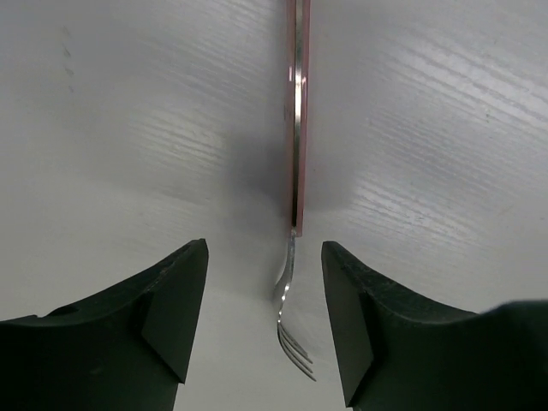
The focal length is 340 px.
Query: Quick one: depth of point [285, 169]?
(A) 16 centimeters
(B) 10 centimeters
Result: A
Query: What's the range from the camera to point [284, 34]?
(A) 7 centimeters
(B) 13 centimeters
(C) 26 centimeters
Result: B
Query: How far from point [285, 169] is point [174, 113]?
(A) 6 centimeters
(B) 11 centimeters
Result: A
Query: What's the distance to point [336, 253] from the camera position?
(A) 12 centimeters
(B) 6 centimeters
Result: A
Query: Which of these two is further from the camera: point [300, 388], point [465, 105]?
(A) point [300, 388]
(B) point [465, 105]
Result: A
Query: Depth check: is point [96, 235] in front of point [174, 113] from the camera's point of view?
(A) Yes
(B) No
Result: B
